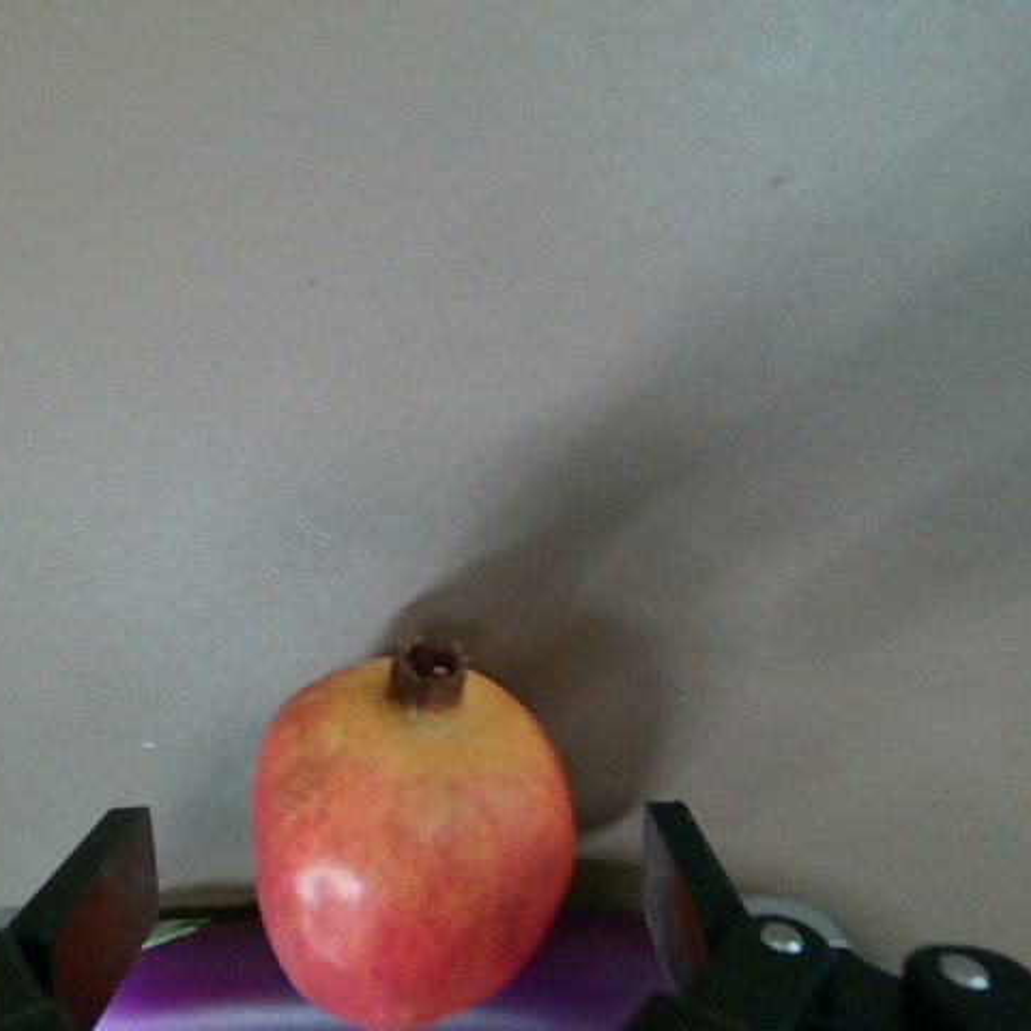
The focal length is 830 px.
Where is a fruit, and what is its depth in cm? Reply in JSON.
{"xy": [411, 795], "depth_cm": 16.7}
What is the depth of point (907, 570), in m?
0.19
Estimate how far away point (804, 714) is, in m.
0.20
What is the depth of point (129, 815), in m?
0.14
